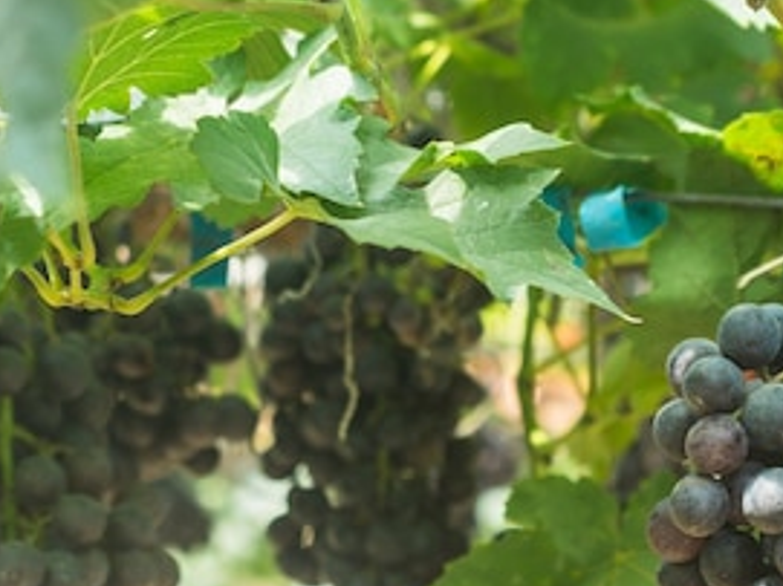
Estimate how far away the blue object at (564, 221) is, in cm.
112.2
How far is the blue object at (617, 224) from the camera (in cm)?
109.3
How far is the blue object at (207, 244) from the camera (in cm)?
122.8
